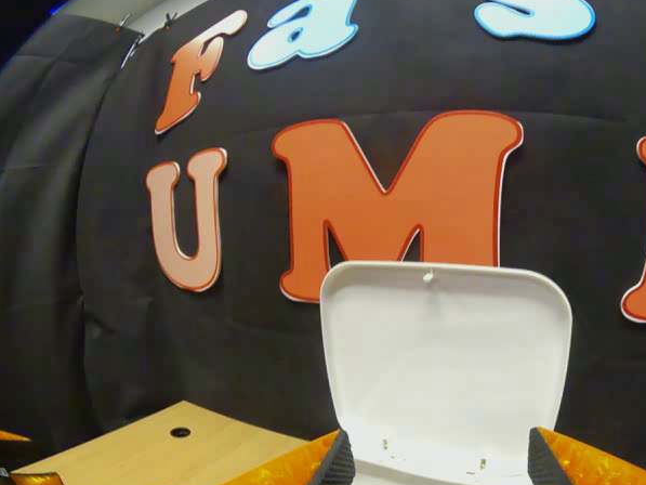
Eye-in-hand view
The surface at (446, 388) is how far from the camera? Answer in a sentence.
The surface at (446, 388) lies at roughly 20.6 cm from the camera.

Which is nearer to us in this shot, the surface at (469, 444) or the surface at (536, 388)? Answer in a sentence.
In the depth comparison of the surface at (469, 444) and the surface at (536, 388), the closer one is the surface at (536, 388).

What's the depth to the surface at (509, 378)? Answer in a sentence.
The range from the camera to the surface at (509, 378) is 17.7 cm.

In the actual world, the surface at (512, 375) is how far from the surface at (536, 388)? Answer in a sentence.
The direct distance between the surface at (512, 375) and the surface at (536, 388) works out to 1.9 cm.

Give me the depth of the surface at (372, 234). Answer in a sentence.
Along the camera's viewing axis, the surface at (372, 234) is 45.7 cm out.

In the actual world, the surface at (372, 234) is how far from the surface at (469, 444)? Answer in a sentence.
A string stretched from the surface at (372, 234) to the surface at (469, 444) would measure 32.0 cm.

Along the viewing direction, how far away is the surface at (512, 375)? Answer in a sentence.
The surface at (512, 375) is at a depth of 17.5 cm.

